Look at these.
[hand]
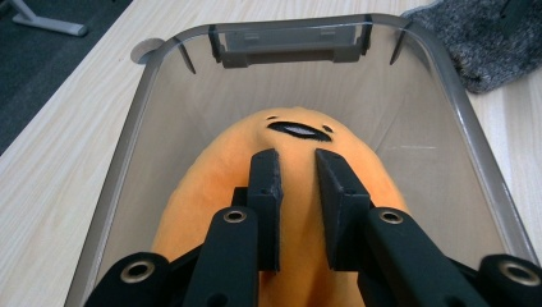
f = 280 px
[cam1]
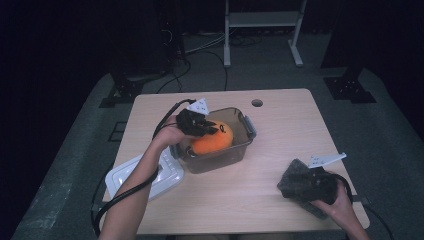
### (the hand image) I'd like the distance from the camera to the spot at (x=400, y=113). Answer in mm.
approximately 176 millimeters

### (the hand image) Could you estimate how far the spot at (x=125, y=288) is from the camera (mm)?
approximately 53 millimeters

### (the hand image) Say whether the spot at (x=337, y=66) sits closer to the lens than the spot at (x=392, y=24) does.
no

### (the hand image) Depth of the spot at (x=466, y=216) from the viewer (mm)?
approximately 114 millimeters

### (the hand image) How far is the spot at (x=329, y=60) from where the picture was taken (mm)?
approximately 182 millimeters

